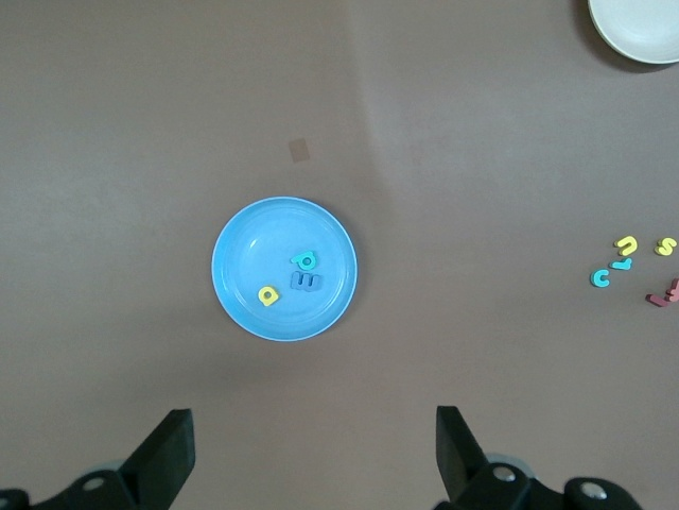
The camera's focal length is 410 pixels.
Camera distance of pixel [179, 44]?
54.9 cm
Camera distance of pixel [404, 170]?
56.4 cm
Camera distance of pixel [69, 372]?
60.2 cm
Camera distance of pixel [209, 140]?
56.3 cm
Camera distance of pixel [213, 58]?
55.0 cm
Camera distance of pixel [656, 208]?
56.5 cm
